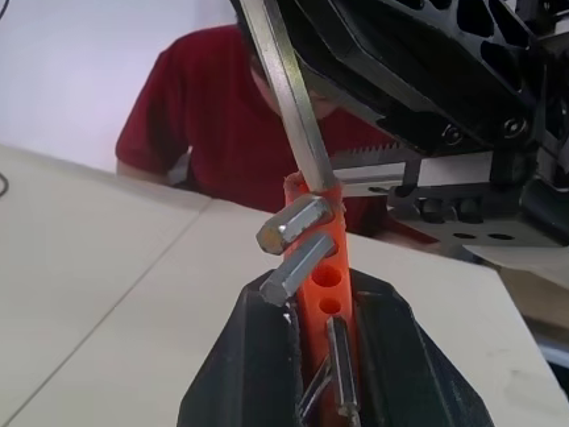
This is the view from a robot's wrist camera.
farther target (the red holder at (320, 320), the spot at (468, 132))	The spot at (468, 132)
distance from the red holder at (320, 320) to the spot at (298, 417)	20 millimetres
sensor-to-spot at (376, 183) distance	128 millimetres
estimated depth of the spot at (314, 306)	78 millimetres
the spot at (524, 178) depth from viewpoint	104 millimetres
